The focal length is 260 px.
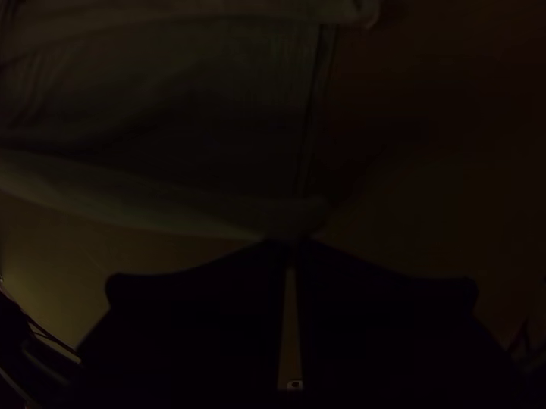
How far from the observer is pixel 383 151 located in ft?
0.53

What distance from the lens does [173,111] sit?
16.5cm

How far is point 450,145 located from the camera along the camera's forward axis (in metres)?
0.16

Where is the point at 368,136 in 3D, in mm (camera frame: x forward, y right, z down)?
(161, 63, -44)

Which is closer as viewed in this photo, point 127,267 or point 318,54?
point 318,54

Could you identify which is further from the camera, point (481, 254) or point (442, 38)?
point (481, 254)

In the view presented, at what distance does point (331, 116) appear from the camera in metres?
0.16

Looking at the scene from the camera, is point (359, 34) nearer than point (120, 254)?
Yes

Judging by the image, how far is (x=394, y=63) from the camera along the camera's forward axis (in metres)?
0.14

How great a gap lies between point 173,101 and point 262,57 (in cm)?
6.9

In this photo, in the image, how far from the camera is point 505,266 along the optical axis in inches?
7.01

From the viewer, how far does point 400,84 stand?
14.8cm

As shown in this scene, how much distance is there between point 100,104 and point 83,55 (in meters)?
0.07

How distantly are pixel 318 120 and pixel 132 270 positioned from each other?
17.6 cm

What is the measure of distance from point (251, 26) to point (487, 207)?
0.23 metres

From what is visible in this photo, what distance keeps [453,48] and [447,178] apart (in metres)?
0.10

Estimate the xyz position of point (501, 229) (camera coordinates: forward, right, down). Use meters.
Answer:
(0.169, 0.206, 0.032)

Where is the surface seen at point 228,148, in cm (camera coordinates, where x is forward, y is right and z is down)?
(17.2, -3.0, -3.8)

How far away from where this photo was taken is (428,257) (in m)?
0.18

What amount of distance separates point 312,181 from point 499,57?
0.640 feet

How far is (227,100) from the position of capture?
0.16 meters
